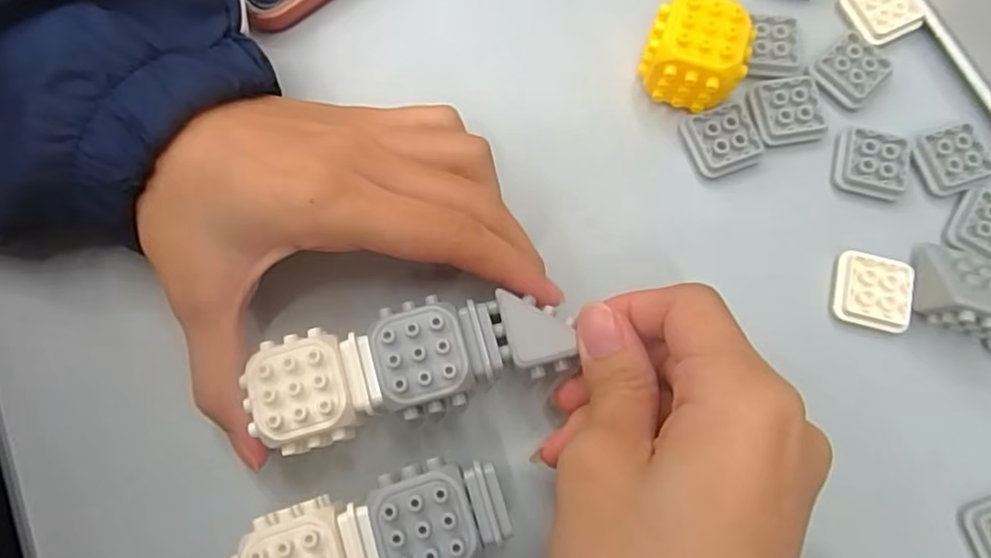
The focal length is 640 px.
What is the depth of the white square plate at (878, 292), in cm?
24.1
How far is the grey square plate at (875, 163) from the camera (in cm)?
25.2
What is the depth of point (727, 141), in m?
0.251
